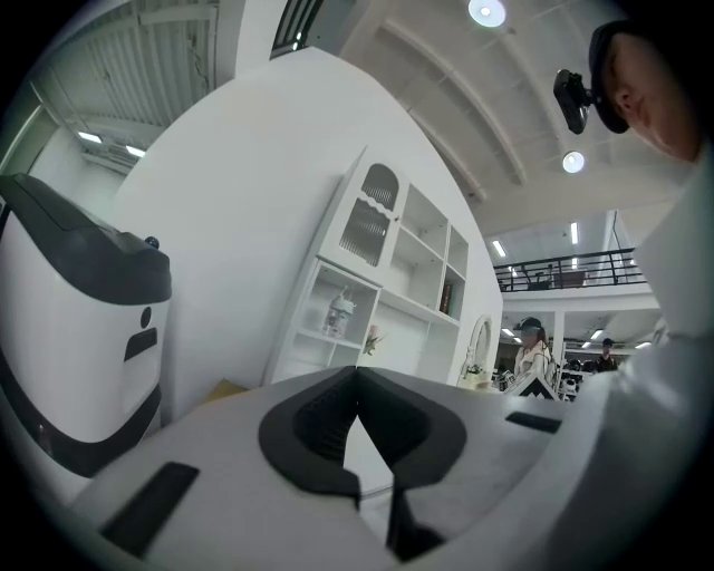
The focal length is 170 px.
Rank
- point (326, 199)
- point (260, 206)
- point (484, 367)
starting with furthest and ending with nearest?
1. point (484, 367)
2. point (326, 199)
3. point (260, 206)

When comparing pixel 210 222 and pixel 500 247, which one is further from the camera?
pixel 500 247

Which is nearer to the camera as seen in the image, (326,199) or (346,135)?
(326,199)

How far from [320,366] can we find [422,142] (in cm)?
224.1

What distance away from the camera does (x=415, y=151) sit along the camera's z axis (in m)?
1.329

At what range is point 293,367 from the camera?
718 mm

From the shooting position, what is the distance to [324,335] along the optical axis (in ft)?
1.926

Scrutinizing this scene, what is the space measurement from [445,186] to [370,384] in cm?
203.9

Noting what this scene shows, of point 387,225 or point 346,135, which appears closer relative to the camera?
point 387,225

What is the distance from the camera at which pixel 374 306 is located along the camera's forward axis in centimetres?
67.4

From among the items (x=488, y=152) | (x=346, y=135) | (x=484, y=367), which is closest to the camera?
(x=346, y=135)

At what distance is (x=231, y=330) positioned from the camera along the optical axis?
61.2cm

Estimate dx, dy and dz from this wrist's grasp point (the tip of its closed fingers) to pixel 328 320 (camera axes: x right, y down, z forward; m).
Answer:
(-0.109, 0.081, 0.508)

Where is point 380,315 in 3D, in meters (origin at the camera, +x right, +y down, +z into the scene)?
(0.150, 0.181, 0.984)

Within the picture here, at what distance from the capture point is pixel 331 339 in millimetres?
578

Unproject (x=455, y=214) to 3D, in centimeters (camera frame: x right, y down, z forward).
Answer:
(105.6, -74.2, 155.4)

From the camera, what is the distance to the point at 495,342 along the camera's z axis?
6.496 feet

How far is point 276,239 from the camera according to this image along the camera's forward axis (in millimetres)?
729

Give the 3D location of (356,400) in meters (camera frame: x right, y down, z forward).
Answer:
(0.001, 0.078, 0.100)

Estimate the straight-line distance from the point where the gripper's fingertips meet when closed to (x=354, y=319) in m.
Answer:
0.620

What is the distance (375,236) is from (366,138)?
97.0cm

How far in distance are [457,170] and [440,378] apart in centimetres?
585.6

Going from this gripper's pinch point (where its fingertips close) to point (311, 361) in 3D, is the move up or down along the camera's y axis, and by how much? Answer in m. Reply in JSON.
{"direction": "down", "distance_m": 0.323}

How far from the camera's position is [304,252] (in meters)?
0.790

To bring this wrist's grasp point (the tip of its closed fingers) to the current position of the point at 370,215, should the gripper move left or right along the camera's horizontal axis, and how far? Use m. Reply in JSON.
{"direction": "right", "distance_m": 0.057}

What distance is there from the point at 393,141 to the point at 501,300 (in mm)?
2660

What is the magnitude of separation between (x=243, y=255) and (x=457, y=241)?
136.8 centimetres
